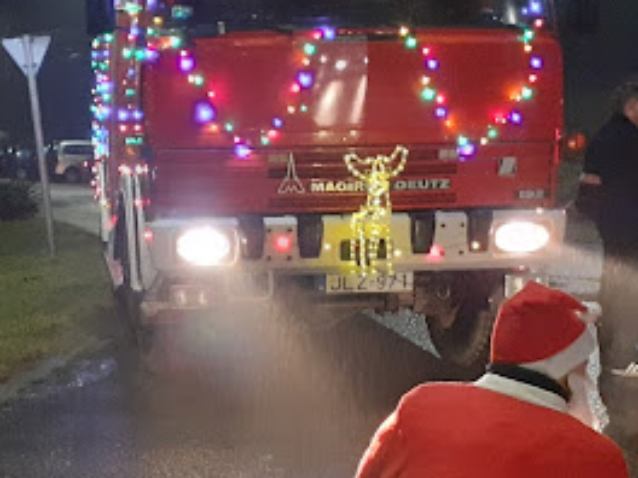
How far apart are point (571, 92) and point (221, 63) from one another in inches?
1040

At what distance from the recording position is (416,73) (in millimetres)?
6480

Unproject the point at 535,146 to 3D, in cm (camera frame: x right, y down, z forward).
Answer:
(127, -55, 673)

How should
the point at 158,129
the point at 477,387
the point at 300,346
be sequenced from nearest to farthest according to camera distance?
the point at 477,387
the point at 158,129
the point at 300,346

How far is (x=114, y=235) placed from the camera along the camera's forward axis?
8.81m

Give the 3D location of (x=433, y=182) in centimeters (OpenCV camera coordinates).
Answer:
(66, -33, 661)

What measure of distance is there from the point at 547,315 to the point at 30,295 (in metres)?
10.3

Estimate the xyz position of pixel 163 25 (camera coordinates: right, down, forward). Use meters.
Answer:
(-0.91, -1.24, 6.47)

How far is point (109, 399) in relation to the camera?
7.36 meters

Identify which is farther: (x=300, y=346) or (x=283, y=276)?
(x=300, y=346)

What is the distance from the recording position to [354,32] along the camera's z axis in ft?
21.1

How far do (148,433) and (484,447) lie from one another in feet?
13.7

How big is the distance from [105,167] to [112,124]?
58.5 inches

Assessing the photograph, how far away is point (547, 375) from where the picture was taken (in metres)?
2.65

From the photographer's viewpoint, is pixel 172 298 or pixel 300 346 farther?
pixel 300 346

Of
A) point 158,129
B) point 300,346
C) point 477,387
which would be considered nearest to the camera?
point 477,387

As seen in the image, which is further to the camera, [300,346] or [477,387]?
[300,346]

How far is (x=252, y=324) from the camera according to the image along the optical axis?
988 centimetres

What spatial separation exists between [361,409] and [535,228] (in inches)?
59.9

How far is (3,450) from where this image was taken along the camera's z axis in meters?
6.20

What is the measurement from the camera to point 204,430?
6485 mm

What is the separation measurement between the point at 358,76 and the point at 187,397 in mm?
2476

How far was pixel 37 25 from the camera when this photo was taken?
191 feet
